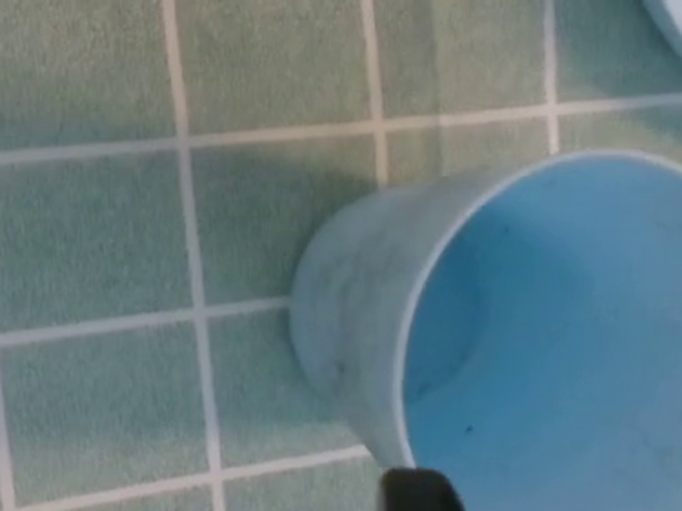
Query: Farther one, the point at (575, 375) or the surface at (581, 60)?
Result: The surface at (581, 60).
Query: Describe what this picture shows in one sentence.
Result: A cup-like container, pale outside and blue inside, lies on its side on a green surface with a grid of light lines, with a dark object at the bottom edge.
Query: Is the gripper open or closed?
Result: Can't tell from this view
Query: Which is nearer to the camera, would you say: the surface at (593, 66) or the surface at (160, 88)?
Result: The surface at (160, 88).
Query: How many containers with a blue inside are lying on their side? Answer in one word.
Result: One
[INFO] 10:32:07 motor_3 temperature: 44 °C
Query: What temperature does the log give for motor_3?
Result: 44 °C
